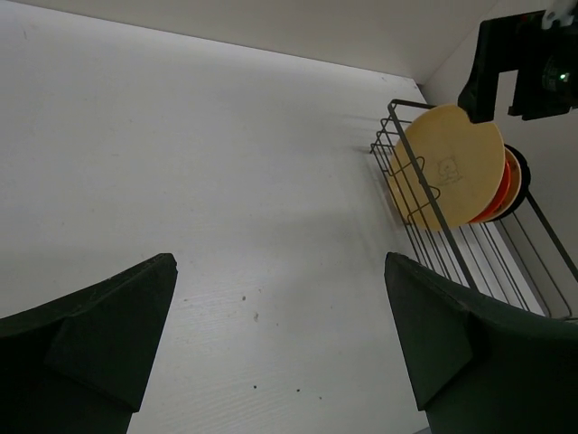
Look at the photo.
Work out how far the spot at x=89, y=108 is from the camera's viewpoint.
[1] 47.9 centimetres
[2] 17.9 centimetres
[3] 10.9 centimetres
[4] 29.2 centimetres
[1]
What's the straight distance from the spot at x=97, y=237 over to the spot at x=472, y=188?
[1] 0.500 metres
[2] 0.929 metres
[1]
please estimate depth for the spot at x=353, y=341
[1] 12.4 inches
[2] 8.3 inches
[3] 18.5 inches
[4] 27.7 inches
[3]
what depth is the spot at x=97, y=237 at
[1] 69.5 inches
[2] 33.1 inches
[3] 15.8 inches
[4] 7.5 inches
[3]
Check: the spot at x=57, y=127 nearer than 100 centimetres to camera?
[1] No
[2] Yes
[2]
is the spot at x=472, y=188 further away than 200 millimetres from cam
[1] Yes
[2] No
[1]
